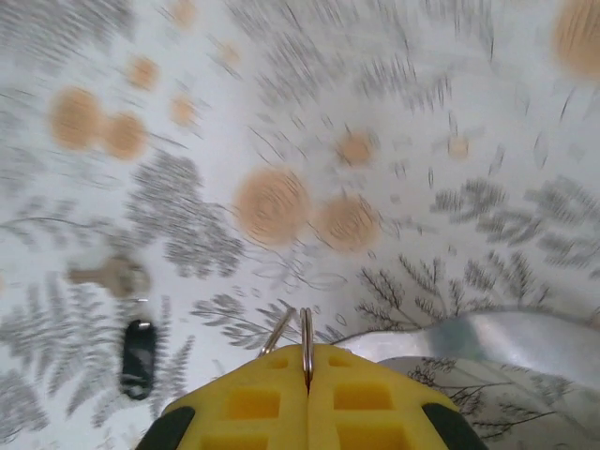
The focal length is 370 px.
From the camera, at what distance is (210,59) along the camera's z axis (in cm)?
20.8

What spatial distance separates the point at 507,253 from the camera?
16.7cm

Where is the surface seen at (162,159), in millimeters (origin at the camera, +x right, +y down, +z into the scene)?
(-83, -39, 217)

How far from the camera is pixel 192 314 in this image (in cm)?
21.1

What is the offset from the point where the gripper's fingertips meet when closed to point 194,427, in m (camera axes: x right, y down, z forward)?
(-0.018, -0.003, -0.035)

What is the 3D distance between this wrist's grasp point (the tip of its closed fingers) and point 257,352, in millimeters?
115

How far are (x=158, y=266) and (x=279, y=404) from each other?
0.170 metres

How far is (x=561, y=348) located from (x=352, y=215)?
0.111 m

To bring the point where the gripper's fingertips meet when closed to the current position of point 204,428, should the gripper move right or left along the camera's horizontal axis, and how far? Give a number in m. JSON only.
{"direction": "left", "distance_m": 0.017}

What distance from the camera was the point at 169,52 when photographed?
21.6 centimetres

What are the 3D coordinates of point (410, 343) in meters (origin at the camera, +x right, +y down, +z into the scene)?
(0.053, 0.058, 0.178)

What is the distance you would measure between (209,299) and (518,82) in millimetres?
191

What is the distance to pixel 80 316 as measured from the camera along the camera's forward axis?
23.3cm

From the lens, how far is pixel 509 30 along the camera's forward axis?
167 mm

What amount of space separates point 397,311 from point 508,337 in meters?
0.050

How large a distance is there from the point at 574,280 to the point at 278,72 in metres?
0.174

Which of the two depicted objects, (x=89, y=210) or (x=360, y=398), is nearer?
(x=360, y=398)

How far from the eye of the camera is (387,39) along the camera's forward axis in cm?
18.2

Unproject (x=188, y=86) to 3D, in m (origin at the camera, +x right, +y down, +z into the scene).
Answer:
(-0.066, -0.080, 0.212)

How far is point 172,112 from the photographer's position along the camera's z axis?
21.5cm

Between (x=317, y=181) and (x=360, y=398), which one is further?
(x=317, y=181)

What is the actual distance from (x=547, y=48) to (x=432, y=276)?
0.115m

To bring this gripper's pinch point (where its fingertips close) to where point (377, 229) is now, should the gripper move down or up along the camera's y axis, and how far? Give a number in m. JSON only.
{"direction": "up", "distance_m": 0.033}

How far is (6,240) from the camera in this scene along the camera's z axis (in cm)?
25.1

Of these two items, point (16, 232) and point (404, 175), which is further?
point (16, 232)

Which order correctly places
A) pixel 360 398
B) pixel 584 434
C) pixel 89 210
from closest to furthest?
pixel 360 398, pixel 584 434, pixel 89 210

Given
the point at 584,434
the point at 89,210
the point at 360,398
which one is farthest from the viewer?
the point at 89,210
